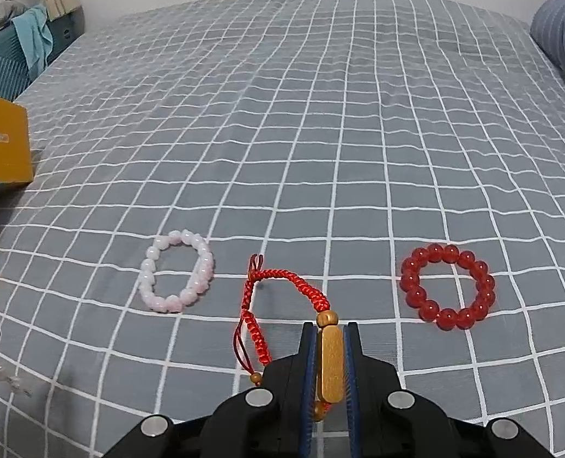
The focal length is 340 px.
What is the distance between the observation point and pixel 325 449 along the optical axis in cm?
15.2

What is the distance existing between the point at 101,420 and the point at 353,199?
0.267 m

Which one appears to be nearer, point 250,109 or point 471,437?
point 471,437

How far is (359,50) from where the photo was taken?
1.900 feet

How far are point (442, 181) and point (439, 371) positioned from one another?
0.198 metres

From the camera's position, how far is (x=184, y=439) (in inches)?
2.53

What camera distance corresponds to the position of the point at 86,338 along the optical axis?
8.41 inches

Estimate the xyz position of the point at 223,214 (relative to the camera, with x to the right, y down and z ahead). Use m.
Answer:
(-0.052, -0.013, 0.292)

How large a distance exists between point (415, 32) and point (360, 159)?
1.696 feet

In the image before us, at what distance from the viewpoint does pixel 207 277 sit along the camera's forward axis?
0.237m

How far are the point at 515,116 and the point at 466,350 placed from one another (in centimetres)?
41.3

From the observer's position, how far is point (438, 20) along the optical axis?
643 mm

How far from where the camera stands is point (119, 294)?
241 mm

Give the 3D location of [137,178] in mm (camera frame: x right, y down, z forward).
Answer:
(-163, -58, 348)

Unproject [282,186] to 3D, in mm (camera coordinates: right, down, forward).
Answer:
(0, -39, 313)

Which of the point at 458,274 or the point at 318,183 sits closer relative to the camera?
the point at 458,274

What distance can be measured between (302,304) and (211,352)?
69 millimetres

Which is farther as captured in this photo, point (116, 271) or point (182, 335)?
point (116, 271)

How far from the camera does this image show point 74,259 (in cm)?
27.1

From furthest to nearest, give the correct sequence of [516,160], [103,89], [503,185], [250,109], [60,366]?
[103,89] → [250,109] → [516,160] → [503,185] → [60,366]

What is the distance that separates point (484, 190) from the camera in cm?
28.9

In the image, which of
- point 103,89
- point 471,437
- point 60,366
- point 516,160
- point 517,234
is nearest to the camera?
point 471,437

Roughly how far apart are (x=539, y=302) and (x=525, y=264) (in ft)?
0.123
